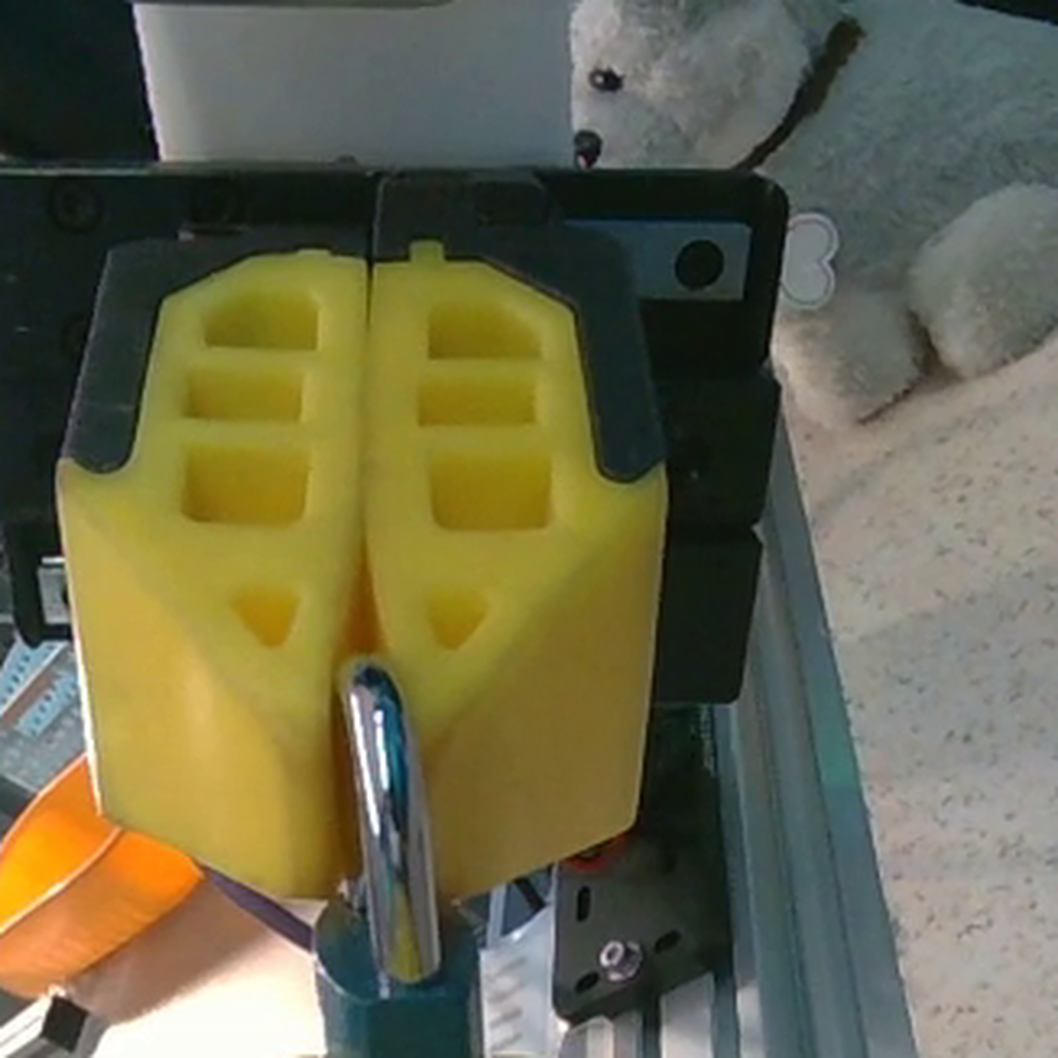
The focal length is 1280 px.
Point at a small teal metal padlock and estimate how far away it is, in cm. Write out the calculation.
Position in the image: (397, 1040)
Edges: (318, 990), (480, 979)
Span in the image = √((480 − 318)² + (990 − 979)²) = 162 px
Physical span ≈ 1.1 cm
Depth = focal length × physical span / span in the image = 1280 × 1.1 / 162 = 8.7 cm
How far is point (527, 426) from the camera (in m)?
0.108
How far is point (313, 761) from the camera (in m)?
0.086
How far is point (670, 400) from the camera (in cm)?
15.9
